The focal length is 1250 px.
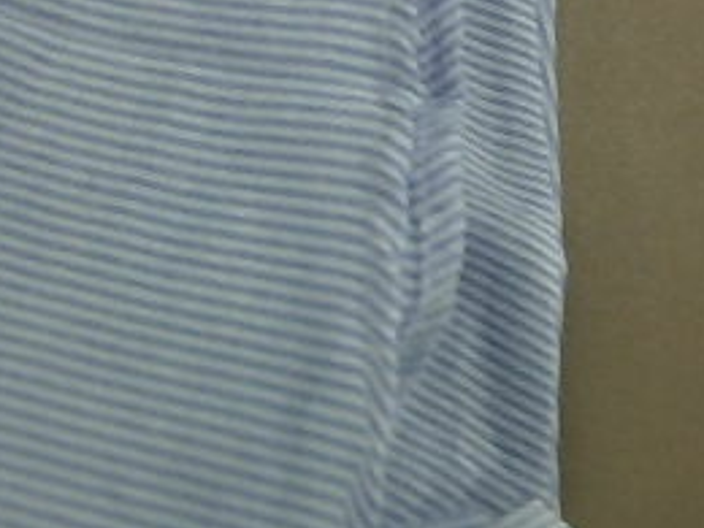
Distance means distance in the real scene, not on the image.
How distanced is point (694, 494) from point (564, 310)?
0.042 meters

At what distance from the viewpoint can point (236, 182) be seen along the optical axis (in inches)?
8.26

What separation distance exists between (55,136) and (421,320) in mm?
67

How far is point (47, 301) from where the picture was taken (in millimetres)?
194

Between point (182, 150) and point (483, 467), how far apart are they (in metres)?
0.073

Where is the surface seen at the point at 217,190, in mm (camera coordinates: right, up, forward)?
(-22, 12, 208)

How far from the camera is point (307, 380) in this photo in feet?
0.670

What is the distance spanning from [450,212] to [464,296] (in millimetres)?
15

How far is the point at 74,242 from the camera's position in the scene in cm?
19.8

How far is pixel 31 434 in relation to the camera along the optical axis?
18.9 cm

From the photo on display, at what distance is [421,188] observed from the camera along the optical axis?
219 mm

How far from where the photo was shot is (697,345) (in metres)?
0.235

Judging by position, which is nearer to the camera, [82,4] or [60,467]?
[60,467]

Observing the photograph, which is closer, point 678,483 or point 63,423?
point 63,423

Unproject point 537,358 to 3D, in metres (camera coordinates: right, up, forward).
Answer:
(0.032, -0.017, 0.217)

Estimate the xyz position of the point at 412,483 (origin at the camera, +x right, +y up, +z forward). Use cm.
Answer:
(1.0, -3.6, 20.5)

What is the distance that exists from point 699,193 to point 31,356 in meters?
0.130

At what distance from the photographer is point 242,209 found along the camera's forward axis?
0.209 meters

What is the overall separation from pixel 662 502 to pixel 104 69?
125 mm

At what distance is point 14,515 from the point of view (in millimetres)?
185

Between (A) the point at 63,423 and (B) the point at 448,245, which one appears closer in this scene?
(A) the point at 63,423
